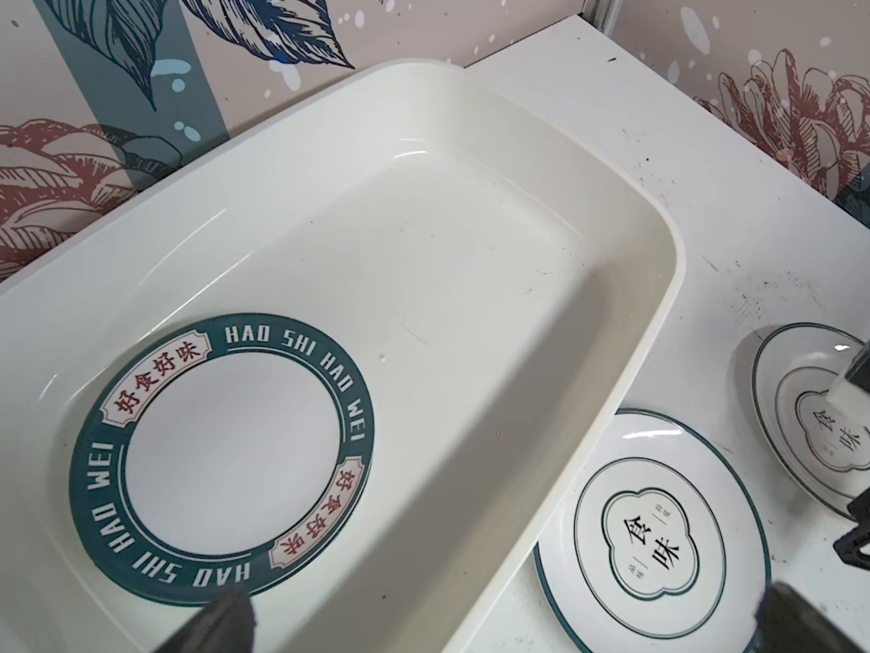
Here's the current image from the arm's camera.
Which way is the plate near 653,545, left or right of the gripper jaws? right
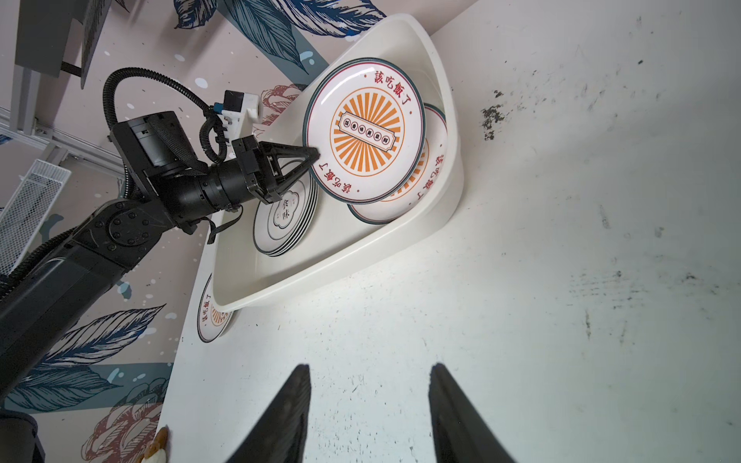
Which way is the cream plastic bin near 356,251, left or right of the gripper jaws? left
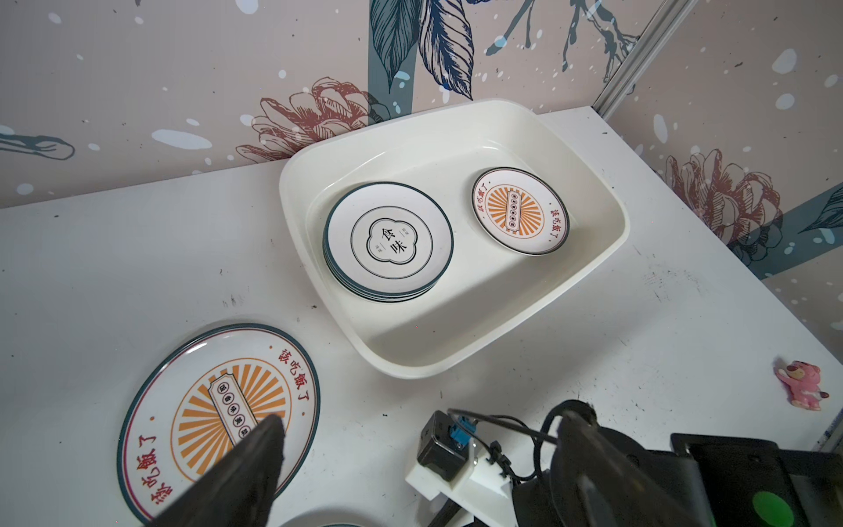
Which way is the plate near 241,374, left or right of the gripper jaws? left
